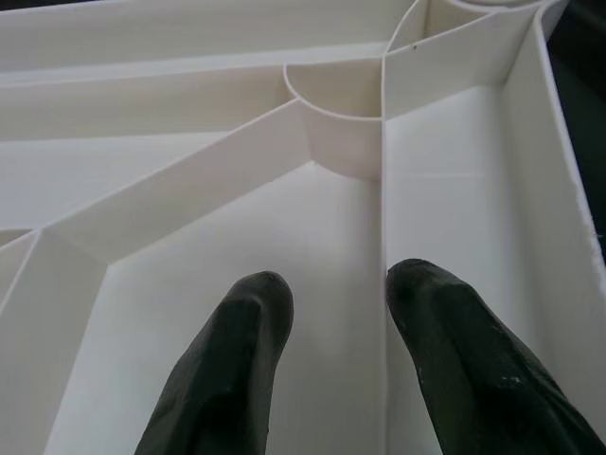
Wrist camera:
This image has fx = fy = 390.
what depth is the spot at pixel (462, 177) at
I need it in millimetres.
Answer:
152 millimetres or so.
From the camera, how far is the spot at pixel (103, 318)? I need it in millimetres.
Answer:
160 millimetres or so.
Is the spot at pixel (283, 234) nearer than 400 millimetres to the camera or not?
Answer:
Yes.
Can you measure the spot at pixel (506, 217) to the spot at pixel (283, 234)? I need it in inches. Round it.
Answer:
I'd say 3 inches.
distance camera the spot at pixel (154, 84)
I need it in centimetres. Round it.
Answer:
About 17 centimetres.
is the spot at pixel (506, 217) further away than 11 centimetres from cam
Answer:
Yes.
